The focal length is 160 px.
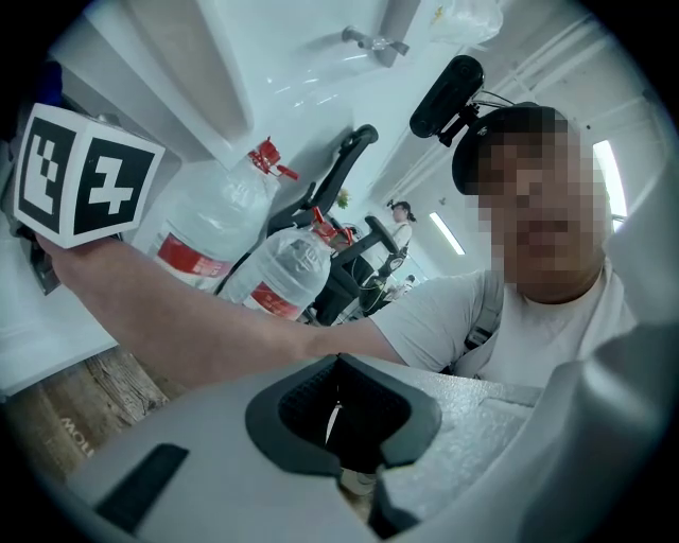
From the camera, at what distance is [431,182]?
8.868 feet

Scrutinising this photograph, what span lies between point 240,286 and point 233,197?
0.275m

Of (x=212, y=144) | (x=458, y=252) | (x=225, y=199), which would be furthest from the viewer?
(x=458, y=252)

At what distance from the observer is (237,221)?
0.944ft

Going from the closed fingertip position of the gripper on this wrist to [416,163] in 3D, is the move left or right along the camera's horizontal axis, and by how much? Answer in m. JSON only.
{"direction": "right", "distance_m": 1.337}

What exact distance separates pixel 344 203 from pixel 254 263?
127.1 cm

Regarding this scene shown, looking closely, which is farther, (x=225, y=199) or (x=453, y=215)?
(x=453, y=215)

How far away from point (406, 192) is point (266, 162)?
359.3cm

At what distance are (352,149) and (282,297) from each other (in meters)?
0.757

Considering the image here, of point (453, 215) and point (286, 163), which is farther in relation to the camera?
point (453, 215)

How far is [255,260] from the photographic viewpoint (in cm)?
45.3

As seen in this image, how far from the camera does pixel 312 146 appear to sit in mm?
703

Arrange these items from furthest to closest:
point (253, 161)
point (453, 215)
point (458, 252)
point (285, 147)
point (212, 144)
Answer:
point (458, 252), point (453, 215), point (285, 147), point (253, 161), point (212, 144)

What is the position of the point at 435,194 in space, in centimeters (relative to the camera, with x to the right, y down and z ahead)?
(199.8, -159.5, 285.3)

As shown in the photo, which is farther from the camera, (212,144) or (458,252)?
(458,252)

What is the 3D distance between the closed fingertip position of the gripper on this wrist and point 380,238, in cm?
69.8

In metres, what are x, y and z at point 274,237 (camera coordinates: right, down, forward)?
(-0.195, -0.103, 0.455)

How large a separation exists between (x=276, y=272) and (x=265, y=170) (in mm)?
266

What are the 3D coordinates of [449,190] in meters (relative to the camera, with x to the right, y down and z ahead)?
(2.125, -1.566, 2.547)

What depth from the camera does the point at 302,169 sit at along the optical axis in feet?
2.678

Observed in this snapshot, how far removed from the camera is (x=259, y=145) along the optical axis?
0.297 metres

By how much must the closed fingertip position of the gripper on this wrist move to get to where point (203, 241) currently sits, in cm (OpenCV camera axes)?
(-27.2, -11.2, 14.4)

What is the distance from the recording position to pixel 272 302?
44.1 cm

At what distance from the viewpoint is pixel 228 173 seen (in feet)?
0.763

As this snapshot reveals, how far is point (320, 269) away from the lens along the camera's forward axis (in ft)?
1.635

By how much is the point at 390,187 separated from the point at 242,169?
150.97 inches
